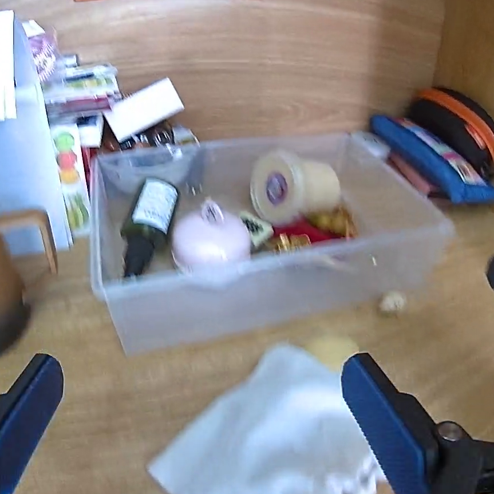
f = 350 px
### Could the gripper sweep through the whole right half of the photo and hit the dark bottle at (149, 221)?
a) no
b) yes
a) no

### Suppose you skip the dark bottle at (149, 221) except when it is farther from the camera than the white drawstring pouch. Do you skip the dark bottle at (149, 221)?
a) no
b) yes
a) no

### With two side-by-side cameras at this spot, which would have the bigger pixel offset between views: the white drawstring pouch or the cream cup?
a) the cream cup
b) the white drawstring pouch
b) the white drawstring pouch

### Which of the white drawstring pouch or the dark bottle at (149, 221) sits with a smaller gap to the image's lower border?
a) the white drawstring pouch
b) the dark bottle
a) the white drawstring pouch

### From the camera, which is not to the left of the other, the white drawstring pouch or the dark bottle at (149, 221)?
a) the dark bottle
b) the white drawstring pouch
b) the white drawstring pouch

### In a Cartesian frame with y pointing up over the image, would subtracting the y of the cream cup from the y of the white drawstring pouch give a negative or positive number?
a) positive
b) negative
b) negative

